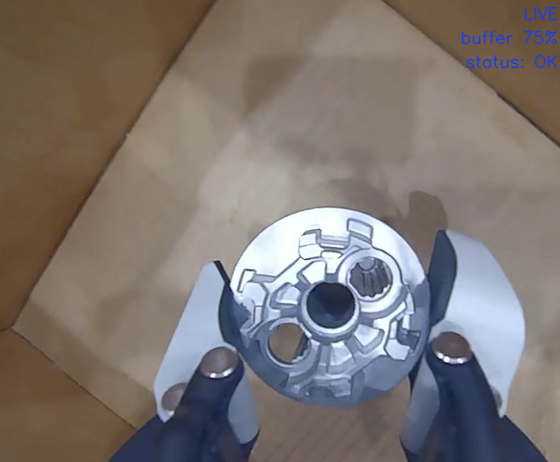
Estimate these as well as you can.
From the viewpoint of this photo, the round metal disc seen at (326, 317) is 10.3 cm away.
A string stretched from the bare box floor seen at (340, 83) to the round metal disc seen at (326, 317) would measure 10.3 cm.
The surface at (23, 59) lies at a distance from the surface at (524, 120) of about 17.0 cm.
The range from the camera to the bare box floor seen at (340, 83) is 16.2 cm.
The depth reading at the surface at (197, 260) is 18.4 cm.
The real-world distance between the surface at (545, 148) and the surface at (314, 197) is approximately 9.8 cm.
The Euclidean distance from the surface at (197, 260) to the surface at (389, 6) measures 13.5 cm.
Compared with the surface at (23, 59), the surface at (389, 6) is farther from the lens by 3.7 cm.
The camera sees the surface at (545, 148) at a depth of 14.4 cm.
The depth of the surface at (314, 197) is 16.9 cm.
